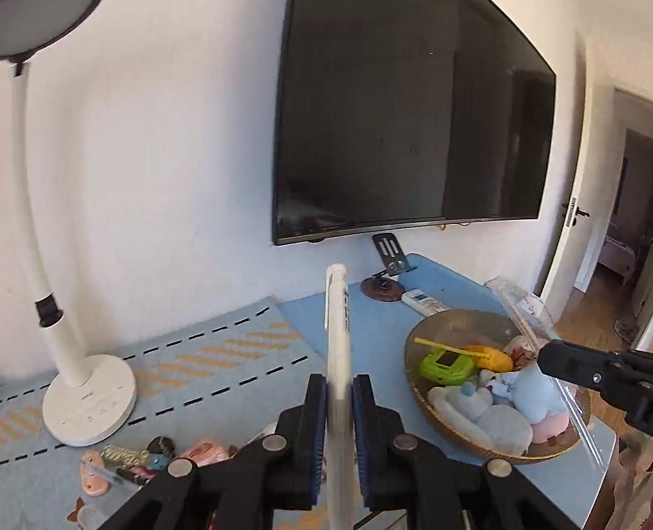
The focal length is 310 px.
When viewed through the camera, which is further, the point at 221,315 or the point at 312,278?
the point at 312,278

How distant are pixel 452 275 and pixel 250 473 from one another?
537 mm

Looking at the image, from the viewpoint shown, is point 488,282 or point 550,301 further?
point 550,301

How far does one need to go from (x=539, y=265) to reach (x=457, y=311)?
1.410 metres

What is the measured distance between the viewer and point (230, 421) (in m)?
0.308

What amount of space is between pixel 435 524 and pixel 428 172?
1.691ft

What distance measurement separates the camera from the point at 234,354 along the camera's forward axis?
41.5 cm

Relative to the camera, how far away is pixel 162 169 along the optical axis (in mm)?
353

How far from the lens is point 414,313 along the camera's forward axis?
0.549 m

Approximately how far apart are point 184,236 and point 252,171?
13.5 centimetres

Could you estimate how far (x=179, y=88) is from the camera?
0.320m

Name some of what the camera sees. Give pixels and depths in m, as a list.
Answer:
- patterned cloth [227,360]: 0.401 m
- white lamp [89,400]: 0.276 m
- white pen [337,360]: 0.125 m
- worktop [381,320]: 0.521 m
- dark TV [410,110]: 0.418 m

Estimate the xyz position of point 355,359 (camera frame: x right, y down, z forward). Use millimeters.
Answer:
(42, 136, 425)

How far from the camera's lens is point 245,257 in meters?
0.477

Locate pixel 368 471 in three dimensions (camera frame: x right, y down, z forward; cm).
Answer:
(1.1, 5.3, 6.5)

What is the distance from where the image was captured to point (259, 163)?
16.99 inches

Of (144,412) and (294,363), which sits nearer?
(144,412)

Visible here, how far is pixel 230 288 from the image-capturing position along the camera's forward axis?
480 mm
